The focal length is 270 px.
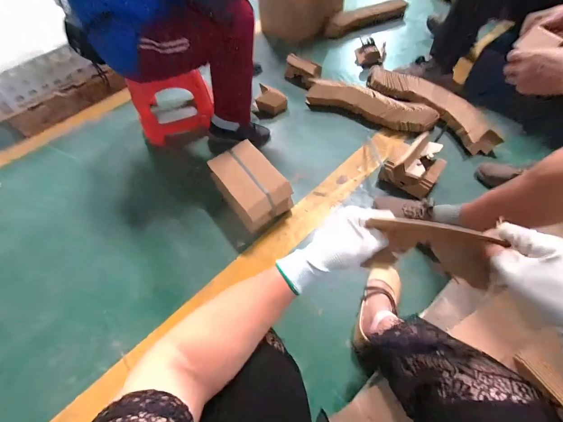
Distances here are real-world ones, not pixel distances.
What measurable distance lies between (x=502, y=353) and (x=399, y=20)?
1.812 metres

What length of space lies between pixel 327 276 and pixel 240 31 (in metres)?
0.782

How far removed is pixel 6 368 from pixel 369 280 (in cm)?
97.0

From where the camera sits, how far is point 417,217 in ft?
2.603

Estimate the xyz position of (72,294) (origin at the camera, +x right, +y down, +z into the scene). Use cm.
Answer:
(-61.8, 24.7, 78.6)

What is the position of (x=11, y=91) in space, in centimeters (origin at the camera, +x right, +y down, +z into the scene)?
(-107.6, -47.5, 105.8)

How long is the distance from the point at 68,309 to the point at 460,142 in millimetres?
1447

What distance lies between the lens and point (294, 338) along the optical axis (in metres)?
0.742

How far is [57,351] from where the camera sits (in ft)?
2.348

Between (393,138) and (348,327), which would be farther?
(393,138)

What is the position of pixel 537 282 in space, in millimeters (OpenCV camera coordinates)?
(251, 70, 261)

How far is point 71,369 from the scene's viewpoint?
2.312 feet

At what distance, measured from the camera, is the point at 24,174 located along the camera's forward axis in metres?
1.040

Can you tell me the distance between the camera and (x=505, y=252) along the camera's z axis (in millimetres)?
286

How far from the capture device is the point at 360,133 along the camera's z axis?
109.8cm

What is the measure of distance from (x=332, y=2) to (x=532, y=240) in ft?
5.428

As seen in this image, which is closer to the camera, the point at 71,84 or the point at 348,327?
the point at 348,327

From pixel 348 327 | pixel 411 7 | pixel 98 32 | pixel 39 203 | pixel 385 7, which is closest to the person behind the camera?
pixel 348 327

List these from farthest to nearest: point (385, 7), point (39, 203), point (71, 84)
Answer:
point (385, 7) → point (71, 84) → point (39, 203)

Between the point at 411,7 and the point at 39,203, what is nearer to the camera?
the point at 39,203

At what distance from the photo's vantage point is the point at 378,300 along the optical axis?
0.662m

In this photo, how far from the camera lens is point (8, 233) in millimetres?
1003

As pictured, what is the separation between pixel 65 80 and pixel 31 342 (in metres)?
1.071
